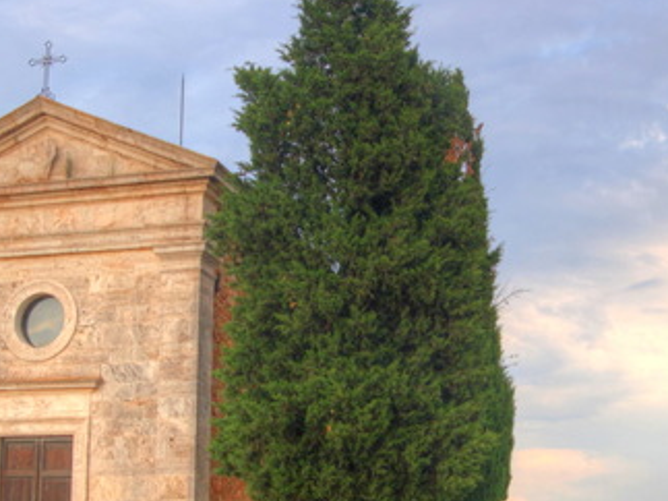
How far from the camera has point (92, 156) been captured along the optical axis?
19.2 meters

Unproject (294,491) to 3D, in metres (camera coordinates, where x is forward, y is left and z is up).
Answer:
(15.83, 0.60, -3.65)

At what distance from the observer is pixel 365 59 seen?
56.4ft

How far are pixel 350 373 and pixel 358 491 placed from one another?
1847mm

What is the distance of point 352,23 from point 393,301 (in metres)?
4.85

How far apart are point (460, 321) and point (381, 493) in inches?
116

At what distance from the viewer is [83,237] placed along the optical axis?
61.3 ft

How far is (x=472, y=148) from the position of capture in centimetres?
2096

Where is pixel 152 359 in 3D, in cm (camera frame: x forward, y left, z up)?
(1785, 307, -184)

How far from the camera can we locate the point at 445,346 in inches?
648

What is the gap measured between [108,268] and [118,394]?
2.25 meters

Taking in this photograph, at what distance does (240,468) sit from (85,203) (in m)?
5.77

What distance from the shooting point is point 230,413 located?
1646 centimetres

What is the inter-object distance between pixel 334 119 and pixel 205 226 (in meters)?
2.88

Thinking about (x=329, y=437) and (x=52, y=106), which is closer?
(x=329, y=437)

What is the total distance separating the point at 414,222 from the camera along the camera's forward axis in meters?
16.7

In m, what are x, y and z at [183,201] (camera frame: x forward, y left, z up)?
(18.31, 2.57, 0.81)

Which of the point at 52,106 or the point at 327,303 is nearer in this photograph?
the point at 327,303

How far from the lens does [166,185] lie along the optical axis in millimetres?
18309

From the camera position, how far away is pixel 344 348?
16.1m
